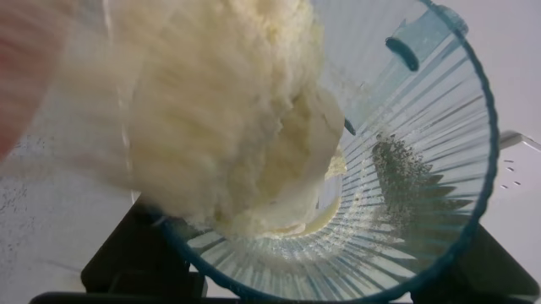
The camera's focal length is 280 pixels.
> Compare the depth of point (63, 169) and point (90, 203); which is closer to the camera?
point (63, 169)
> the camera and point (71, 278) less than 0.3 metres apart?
no
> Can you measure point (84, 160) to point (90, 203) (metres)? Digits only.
0.124
